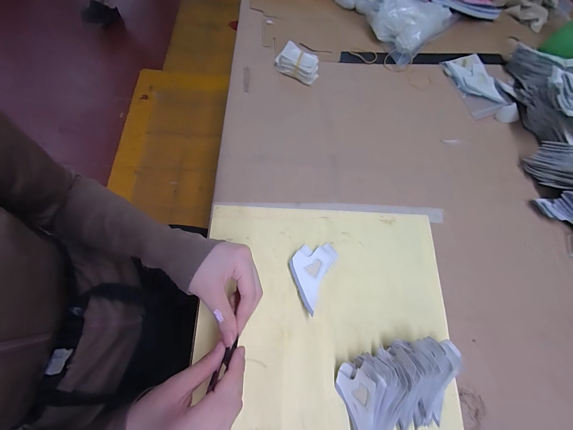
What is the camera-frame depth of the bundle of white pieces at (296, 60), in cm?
44.7
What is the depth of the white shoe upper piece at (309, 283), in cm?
34.2
